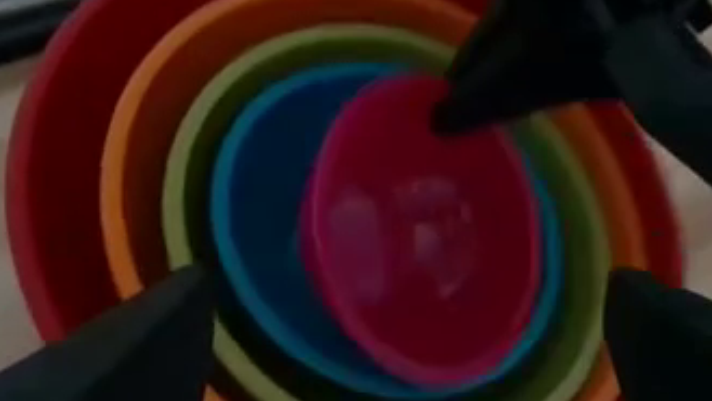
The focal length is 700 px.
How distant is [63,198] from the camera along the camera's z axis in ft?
0.79

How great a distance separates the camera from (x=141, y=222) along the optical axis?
25.2 cm

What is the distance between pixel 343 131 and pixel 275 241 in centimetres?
5.5

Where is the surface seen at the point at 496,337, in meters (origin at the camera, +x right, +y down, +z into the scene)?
(0.057, 0.055, 0.286)

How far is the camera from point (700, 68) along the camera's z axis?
0.18 metres

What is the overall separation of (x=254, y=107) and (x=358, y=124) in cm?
4.6

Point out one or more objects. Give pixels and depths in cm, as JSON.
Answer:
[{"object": "magenta-pink bowl", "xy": [423, 228], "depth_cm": 32.3}, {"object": "blue bowl", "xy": [260, 198], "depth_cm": 29.7}]

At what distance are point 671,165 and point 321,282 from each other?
299 millimetres

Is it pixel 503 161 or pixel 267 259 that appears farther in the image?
pixel 503 161

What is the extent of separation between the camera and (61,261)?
226 mm

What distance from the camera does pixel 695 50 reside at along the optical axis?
0.611 feet

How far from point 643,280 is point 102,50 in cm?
22.8

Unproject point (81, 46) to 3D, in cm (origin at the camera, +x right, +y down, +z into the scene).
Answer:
(-10.2, -5.7, 25.9)

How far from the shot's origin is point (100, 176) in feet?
0.86

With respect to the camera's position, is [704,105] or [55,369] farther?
[704,105]

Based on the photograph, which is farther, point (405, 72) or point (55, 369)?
point (405, 72)

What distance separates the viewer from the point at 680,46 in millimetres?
185

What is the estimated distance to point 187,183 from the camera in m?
0.27
